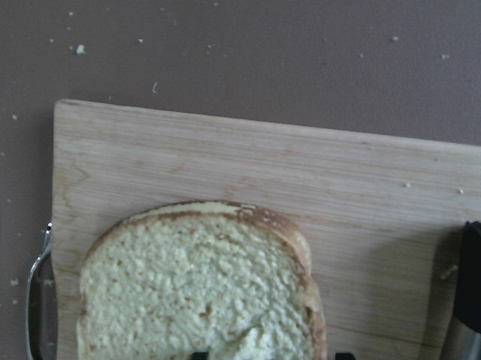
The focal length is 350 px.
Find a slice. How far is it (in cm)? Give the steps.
Location: (195, 286)
Endpoints: (80, 280), (314, 280)
Size in pixels = 314 - 80 = 234 px
Actual size ~ 10.5 cm
Depth = focal length * actual size / size in pixels = 350 * 10.5 / 234 = 15.7 cm
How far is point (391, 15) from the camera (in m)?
0.145
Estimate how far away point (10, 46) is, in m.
0.179
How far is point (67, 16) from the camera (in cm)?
17.1
